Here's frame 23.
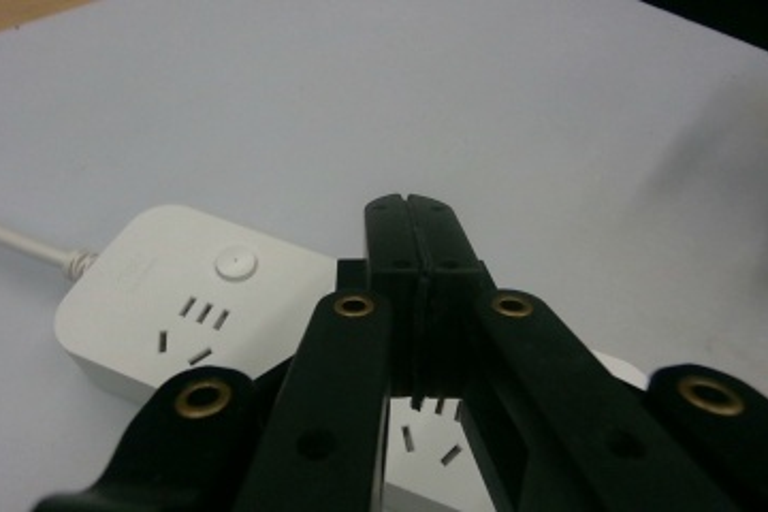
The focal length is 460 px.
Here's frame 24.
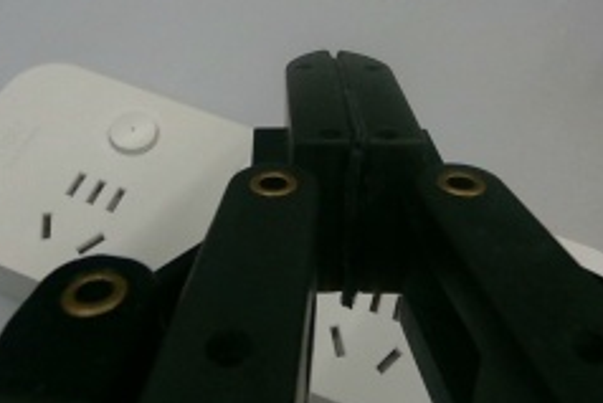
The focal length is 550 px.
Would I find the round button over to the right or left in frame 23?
left

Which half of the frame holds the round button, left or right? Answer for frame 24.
left

